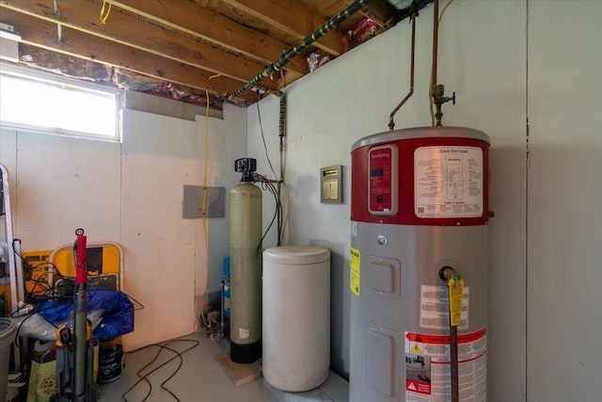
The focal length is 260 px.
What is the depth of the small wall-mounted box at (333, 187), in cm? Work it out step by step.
Edge pixels: (332, 166), (331, 204)
True size ≈ 28.0 cm
Apparent size = √((332 − 331)² + (204 − 166)²) = 38 px
Depth = focal length × true size / apparent size = 260 × 28.0 / 38 = 191.6 cm
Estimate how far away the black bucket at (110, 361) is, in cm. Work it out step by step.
Edge pixels: (112, 344), (110, 382)
True size ≈ 28.4 cm
Apparent size = √((112 − 110)² + (382 − 344)²) = 38 px
Depth = focal length × true size / apparent size = 260 × 28.4 / 38 = 194.3 cm
